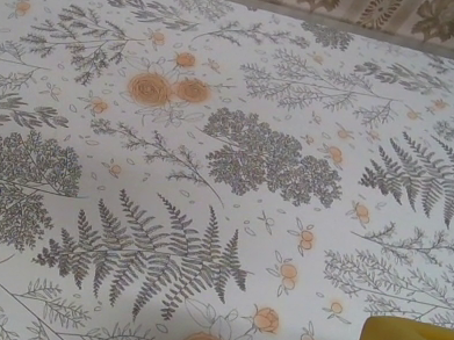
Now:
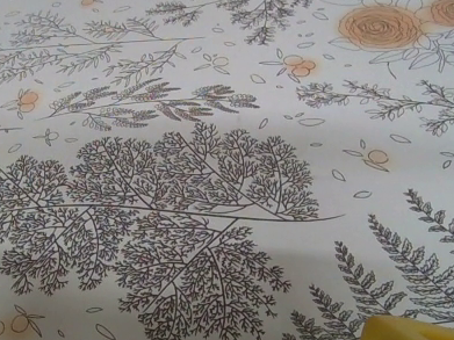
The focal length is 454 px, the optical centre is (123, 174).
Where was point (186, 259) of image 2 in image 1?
[7, 207]
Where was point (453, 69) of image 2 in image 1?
[172, 127]
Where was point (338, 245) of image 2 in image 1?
[81, 211]
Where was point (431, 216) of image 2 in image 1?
[126, 203]
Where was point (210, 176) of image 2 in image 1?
[30, 164]
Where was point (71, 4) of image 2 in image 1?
out of view
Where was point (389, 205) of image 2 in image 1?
[111, 195]
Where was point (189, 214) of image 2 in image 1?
[14, 183]
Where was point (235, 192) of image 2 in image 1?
[40, 175]
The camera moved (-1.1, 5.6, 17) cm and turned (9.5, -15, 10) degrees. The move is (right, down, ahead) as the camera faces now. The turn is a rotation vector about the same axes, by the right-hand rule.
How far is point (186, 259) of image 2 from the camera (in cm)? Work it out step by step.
Match in image 1: (7, 207)
Lens distortion: small
With the camera's turn undone = (7, 207) rotated by (-9.5, 15, -10) degrees = (140, 292)
Disparity in x = 140 − 186 = -46 px
Pixels from centre = 140 − 123 = 17 px
Depth = (focal length × move right − pixels from centre × move ahead) / disparity = (454 × (-1.1) − 17 × 17) / (-46) = (-499.4 − 289) / (-46) = -788.4 / (-46) = 17.1 cm
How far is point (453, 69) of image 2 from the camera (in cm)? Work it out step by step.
Match in image 1: (172, 127)
Lens distortion: too large to triangulate
Depth by eye ≈ 21.0 cm
